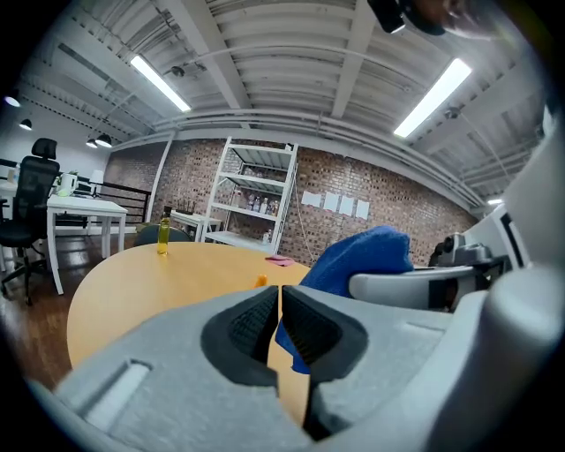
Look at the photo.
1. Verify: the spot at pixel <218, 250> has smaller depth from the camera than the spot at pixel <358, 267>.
no
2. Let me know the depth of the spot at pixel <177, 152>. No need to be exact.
Somewhere near 2.4m.
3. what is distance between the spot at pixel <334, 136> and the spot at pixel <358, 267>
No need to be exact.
Roughly 2.6m in a straight line.
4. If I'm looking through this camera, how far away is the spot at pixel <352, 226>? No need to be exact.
Looks like 2.1m.
